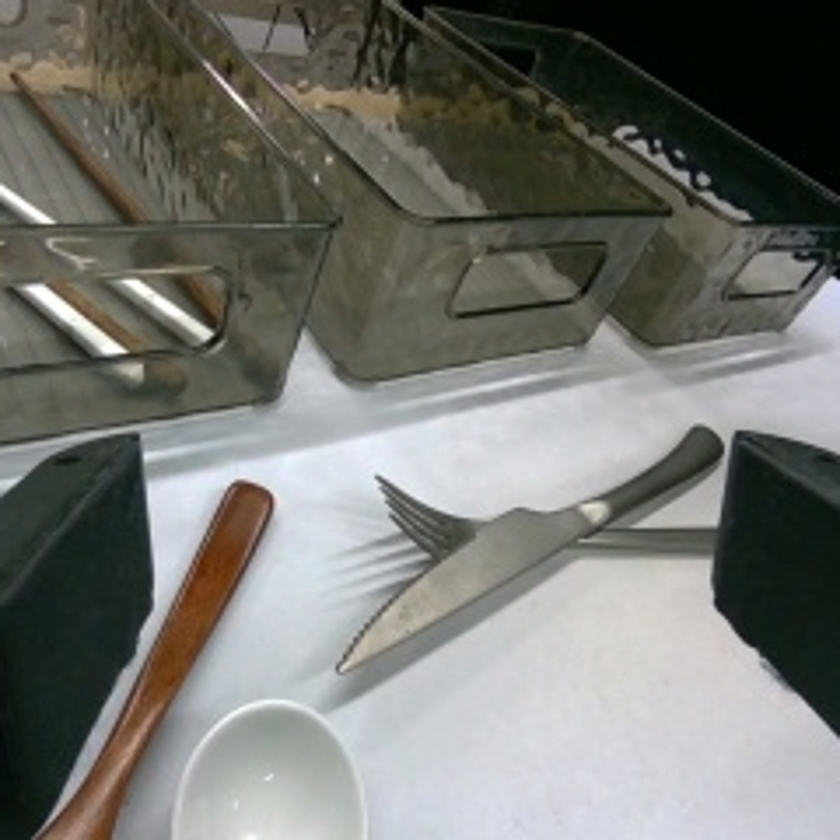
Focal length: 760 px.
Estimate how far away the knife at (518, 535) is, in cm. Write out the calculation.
Actual size: about 1.9 cm
Endpoints: (508, 516), (534, 566)
Size in the image = sqrt((534 - 508)^2 + (566 - 516)^2) = 56 px
Depth = focal length * actual size / size in the image = 760 * 1.9 / 56 = 25.8 cm
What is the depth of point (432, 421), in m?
0.301
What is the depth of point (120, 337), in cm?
26.8
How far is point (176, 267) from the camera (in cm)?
21.2
